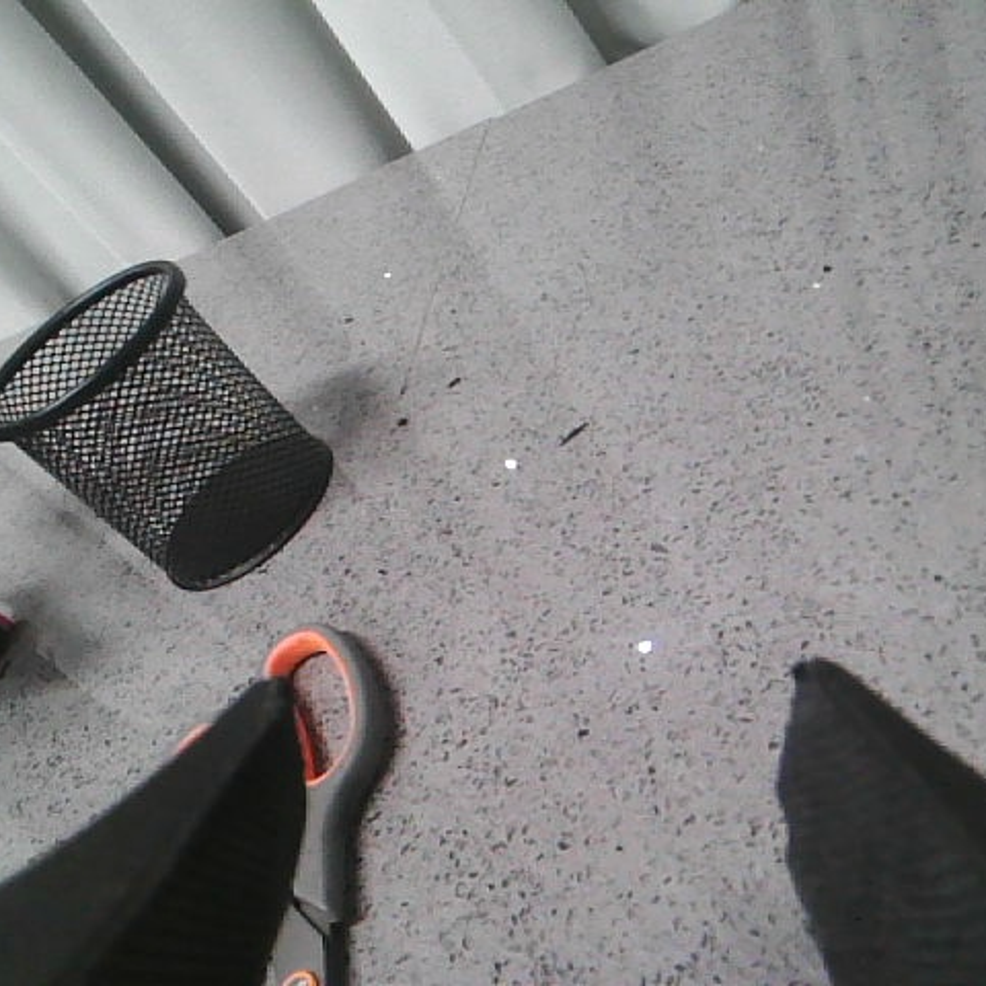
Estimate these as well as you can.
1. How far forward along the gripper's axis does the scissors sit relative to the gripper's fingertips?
95 mm
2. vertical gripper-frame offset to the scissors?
129 mm down
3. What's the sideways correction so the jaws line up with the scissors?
58 mm to the left
